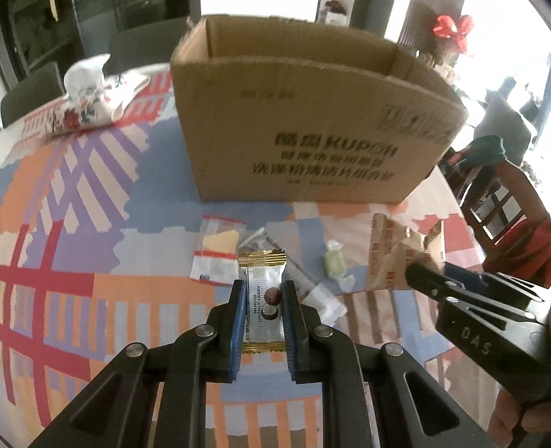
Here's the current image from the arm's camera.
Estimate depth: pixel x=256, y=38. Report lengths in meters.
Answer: approx. 0.191 meters
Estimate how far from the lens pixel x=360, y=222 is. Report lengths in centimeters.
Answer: approx. 23.5 centimeters
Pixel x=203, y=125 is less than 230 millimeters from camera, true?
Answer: yes
